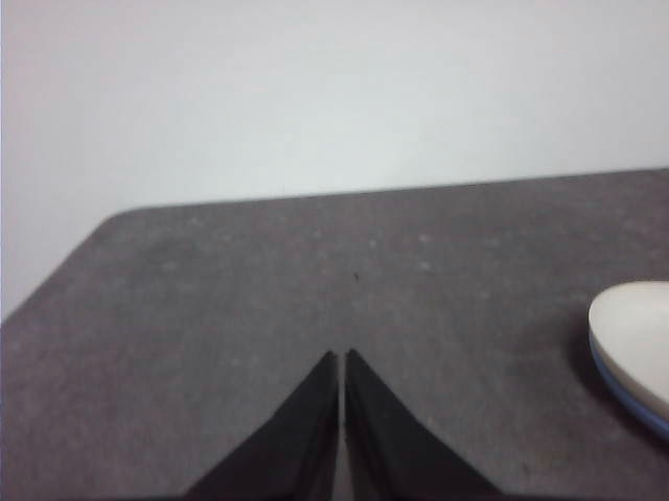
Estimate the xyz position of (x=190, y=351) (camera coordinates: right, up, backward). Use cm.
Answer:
(-12.6, -8.4, -39.7)

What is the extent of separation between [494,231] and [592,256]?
0.367 ft

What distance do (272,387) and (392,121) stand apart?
0.471m

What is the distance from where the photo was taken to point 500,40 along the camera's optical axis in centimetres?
66.5

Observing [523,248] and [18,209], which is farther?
[18,209]

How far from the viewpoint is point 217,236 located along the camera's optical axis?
614 mm

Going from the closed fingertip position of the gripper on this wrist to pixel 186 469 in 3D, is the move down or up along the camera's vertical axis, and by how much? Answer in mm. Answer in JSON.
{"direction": "down", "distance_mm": 104}

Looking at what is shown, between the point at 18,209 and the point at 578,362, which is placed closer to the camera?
the point at 578,362

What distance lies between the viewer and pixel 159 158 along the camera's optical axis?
0.691 metres

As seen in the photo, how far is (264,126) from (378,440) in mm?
653

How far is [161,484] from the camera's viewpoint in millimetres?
283

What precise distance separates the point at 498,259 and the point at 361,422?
0.462 metres

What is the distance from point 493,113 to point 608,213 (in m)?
0.217

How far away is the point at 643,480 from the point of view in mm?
270

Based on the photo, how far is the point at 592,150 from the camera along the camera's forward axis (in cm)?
74.8

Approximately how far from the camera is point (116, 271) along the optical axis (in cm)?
53.3

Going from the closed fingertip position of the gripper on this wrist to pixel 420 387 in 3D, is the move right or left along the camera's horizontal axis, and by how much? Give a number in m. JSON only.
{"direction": "right", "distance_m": 0.056}

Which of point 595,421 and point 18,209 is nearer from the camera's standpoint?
point 595,421

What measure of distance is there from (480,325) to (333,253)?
20.1cm

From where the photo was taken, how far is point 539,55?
2.224 feet

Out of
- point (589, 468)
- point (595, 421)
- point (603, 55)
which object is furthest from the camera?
point (603, 55)

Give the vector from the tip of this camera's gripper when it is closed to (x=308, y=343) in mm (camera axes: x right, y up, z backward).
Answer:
(-29, -49, -275)

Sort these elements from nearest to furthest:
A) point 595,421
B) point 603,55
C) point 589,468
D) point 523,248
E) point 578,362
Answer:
point 589,468
point 595,421
point 578,362
point 523,248
point 603,55

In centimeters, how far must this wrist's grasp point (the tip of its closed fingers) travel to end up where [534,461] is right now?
22.0

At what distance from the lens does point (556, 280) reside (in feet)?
1.557

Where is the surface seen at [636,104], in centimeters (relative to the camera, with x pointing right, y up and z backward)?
(44.5, 22.2, -72.3)

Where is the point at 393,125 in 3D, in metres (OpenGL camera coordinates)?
(0.076, 0.186, -0.702)
